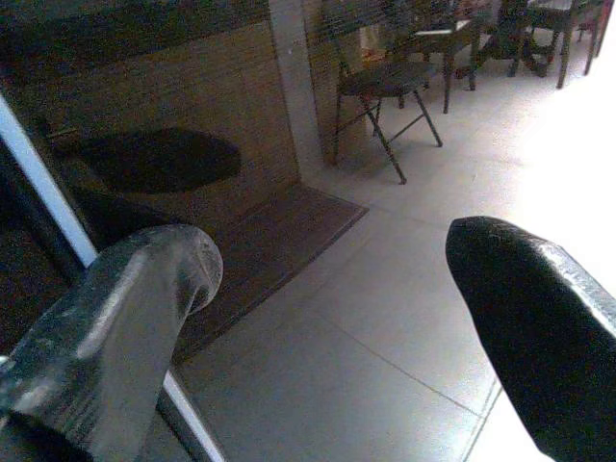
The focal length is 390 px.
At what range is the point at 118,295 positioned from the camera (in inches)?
2.48

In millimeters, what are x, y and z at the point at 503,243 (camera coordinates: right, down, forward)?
(39, 3, 78)

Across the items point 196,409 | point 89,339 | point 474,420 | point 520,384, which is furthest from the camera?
point 474,420

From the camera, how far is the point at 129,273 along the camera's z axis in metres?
0.067

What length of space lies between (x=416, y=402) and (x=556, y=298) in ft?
2.871

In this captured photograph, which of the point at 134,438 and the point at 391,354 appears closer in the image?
the point at 134,438

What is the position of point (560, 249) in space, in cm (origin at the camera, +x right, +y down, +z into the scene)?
(5.0, 0.5, 7.7)

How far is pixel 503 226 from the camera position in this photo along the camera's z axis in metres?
0.085

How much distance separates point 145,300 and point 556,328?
0.070 metres

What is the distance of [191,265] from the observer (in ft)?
0.301

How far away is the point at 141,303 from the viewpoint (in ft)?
0.223

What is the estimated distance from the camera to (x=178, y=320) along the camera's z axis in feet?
0.281

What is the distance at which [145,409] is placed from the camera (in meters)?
0.071

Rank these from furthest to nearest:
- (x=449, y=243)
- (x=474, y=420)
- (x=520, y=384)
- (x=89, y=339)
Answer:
(x=474, y=420) > (x=449, y=243) > (x=520, y=384) > (x=89, y=339)

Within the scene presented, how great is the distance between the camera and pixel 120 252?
0.237ft

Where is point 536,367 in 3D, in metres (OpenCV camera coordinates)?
(0.041, 0.025, 0.070)

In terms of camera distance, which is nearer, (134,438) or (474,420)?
(134,438)

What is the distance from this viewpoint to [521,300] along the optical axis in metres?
0.072

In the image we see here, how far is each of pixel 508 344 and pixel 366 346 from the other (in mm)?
911

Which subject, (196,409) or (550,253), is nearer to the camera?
(550,253)

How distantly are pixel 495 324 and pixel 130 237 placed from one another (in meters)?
0.082

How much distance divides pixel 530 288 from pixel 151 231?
7.8cm
